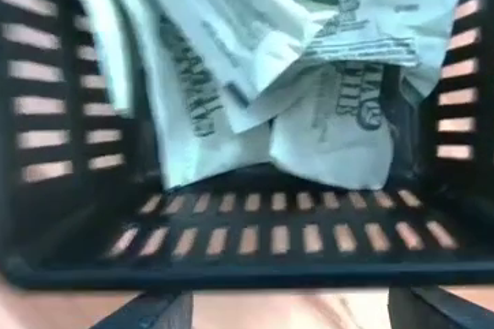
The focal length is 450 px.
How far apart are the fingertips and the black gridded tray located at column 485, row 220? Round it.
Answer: 5cm
